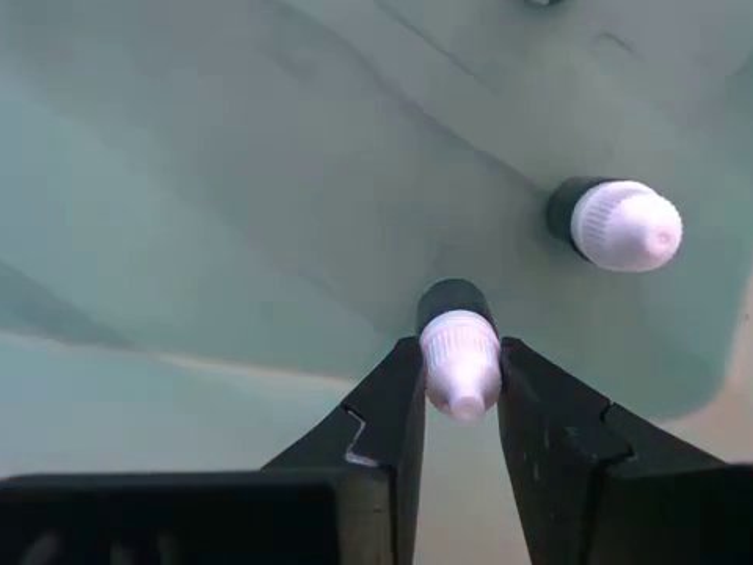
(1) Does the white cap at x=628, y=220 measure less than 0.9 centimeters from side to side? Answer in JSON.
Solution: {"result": false}
